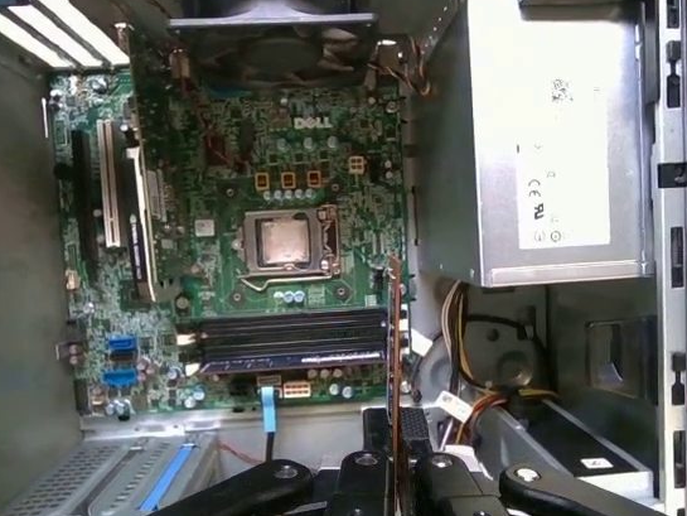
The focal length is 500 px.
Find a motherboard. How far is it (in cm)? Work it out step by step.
Location: (232, 218)
Edge pixels: (61, 229), (405, 217)
Span in the image = √((405 − 61)² + (229 − 217)²) = 344 px
Physical span ≈ 24.5 cm
Depth = focal length × physical span / span in the image = 500 × 24.5 / 344 = 35.6 cm
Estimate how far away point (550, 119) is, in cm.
22.1
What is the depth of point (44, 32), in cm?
28.5
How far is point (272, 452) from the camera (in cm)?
38.5
